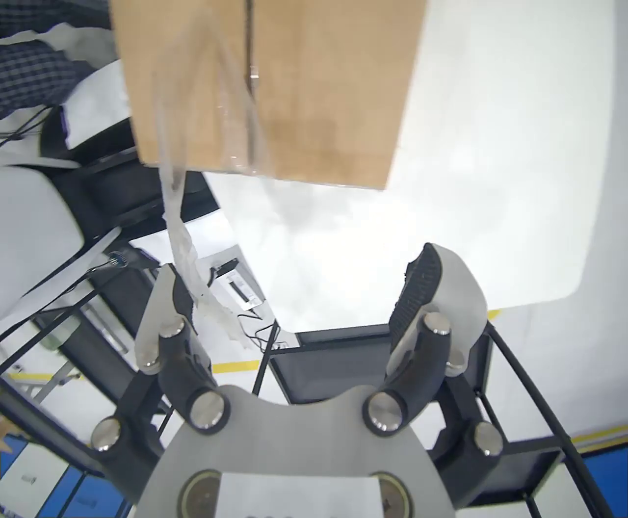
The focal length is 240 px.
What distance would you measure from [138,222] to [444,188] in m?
0.854

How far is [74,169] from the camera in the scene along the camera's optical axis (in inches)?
22.39

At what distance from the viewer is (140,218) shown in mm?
726

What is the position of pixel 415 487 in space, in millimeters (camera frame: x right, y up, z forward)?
(22, -47, 43)

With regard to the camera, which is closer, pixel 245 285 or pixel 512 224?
pixel 512 224

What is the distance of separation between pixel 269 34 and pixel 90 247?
521 millimetres

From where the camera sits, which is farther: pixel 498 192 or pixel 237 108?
pixel 498 192

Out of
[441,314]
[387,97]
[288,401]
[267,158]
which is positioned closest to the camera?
[441,314]

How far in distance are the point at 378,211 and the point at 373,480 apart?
37.1cm

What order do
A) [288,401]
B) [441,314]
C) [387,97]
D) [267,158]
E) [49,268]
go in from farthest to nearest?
[288,401], [49,268], [267,158], [387,97], [441,314]

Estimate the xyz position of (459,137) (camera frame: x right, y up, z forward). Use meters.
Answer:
(0.216, 0.157, 0.308)

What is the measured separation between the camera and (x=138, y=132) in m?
0.205

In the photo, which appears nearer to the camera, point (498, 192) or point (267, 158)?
point (267, 158)

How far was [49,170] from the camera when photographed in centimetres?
48.5

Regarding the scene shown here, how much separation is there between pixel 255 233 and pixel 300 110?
0.284 m

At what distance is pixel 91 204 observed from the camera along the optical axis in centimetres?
58.6

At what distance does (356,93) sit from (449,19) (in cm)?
21.7

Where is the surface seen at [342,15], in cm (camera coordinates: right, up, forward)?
(2.6, 15.8, 14.6)

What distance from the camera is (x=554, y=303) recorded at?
110.9 cm

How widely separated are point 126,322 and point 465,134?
1.847 meters

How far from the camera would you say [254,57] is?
0.543 ft

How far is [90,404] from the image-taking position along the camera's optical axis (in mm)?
1882

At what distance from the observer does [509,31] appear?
0.238 m
